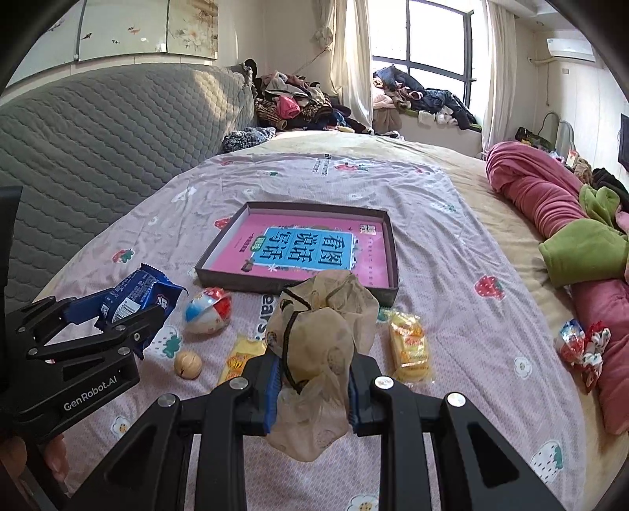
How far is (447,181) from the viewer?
2.189 ft

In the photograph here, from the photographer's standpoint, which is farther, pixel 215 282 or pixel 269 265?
pixel 269 265

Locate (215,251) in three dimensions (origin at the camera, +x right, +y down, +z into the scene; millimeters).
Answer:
(-169, -41, 398)

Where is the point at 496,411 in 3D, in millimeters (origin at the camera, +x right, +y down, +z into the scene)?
(202, 150, 174)

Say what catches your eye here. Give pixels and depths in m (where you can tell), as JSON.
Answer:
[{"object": "curtained window", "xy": [436, 43]}, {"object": "grey quilted headboard", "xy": [118, 130]}, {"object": "dark tray", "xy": [387, 252], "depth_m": 0.397}]

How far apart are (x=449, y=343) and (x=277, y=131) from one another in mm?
1755

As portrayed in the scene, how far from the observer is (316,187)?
1.957 feet

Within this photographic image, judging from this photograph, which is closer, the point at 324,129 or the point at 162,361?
the point at 162,361

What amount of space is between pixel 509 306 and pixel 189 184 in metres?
0.874

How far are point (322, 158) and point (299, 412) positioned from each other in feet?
2.936

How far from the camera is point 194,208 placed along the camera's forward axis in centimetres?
54.8

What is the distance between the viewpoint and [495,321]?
0.898ft

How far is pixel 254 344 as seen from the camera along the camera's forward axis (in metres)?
0.242

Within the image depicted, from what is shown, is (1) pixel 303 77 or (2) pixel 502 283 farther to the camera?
(1) pixel 303 77

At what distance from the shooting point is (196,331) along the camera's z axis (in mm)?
260

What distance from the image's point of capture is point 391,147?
3.740ft

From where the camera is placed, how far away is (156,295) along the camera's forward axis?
152mm

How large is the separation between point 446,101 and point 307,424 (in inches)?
123.44
